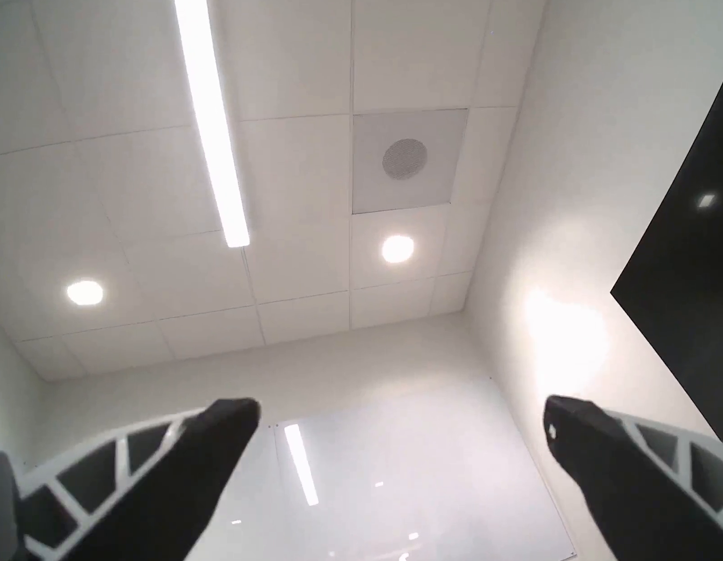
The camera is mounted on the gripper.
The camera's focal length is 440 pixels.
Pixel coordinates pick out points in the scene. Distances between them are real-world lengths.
- How far is pixel (348, 246) from pixel (522, 27)? A rough figure will do. Say it as you would aloud.
- one hundred forty-six centimetres
- What is the Euclidean distance between pixel (522, 62) and pixel (561, 278)? A rough figure will do. Say it as you would aloud.
- one hundred seven centimetres
- Depth difference? pixel (348, 246) vs. pixel (522, 27). A rough figure will do. Say it as you would aloud.
- seventy-three centimetres
- Depth to pixel (539, 30), please. A rough figure will do. Say it as you would aloud.
- one hundred ninety-one centimetres
- depth from camera for pixel (514, 136)
A rough figure will do. Say it as you would aloud.
- two hundred twenty-seven centimetres
